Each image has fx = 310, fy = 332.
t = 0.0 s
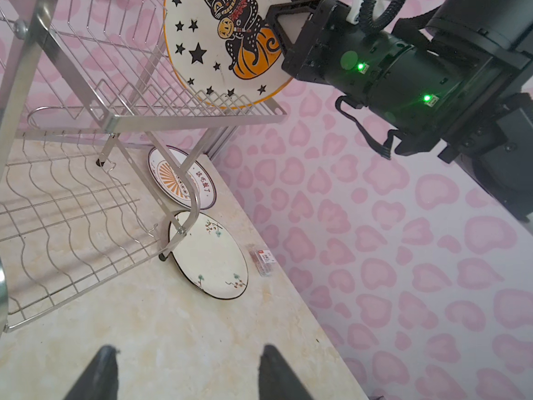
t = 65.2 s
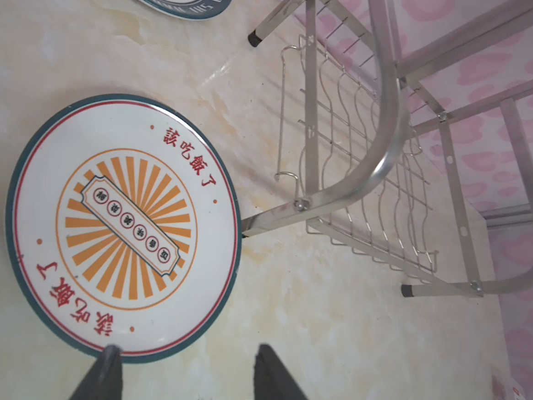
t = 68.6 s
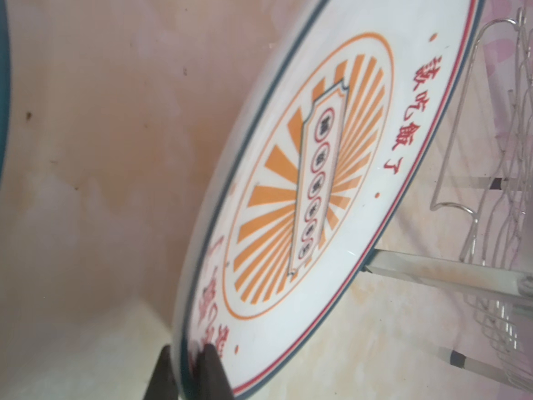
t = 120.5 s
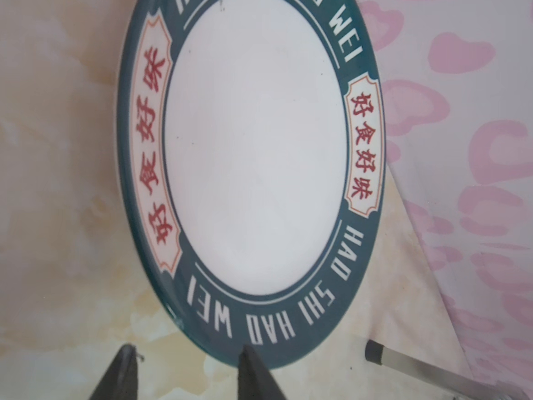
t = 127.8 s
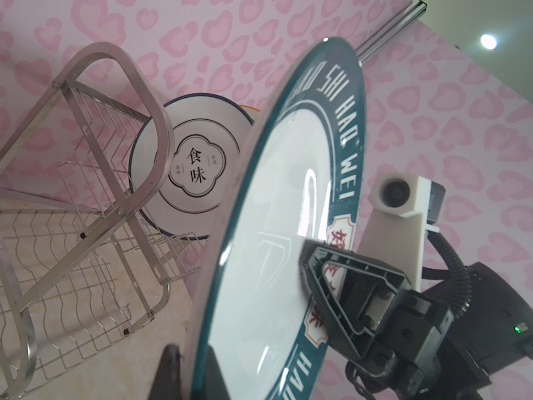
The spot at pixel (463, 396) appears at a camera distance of 12.1 inches.
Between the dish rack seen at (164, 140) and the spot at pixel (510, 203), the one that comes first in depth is the dish rack seen at (164, 140).
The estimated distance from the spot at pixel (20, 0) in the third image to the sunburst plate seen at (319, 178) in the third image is 4.7 inches.
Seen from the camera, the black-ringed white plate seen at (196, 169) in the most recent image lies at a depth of 17.2 inches.
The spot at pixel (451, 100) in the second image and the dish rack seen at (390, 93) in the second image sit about 19.3 inches from each other.
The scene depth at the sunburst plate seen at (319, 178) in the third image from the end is 5.5 inches.
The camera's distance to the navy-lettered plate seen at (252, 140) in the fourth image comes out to 6.4 inches.
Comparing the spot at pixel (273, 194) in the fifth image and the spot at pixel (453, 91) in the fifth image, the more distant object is the spot at pixel (453, 91) in the fifth image.
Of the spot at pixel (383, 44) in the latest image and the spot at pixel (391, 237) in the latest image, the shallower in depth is the spot at pixel (391, 237) in the latest image.
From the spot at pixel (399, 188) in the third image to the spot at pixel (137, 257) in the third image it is 6.3 inches.
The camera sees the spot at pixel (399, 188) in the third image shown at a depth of 8.2 inches.
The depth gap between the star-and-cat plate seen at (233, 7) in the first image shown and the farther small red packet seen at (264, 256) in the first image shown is 16.6 inches.
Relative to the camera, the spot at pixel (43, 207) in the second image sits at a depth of 6.8 inches.
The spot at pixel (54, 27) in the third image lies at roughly 2.9 inches from the camera.
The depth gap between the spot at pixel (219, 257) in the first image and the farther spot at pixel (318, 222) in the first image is 7.2 inches.
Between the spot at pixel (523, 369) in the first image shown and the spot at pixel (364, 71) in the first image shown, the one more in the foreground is the spot at pixel (364, 71) in the first image shown.
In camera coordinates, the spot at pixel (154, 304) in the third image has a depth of 4.3 inches.
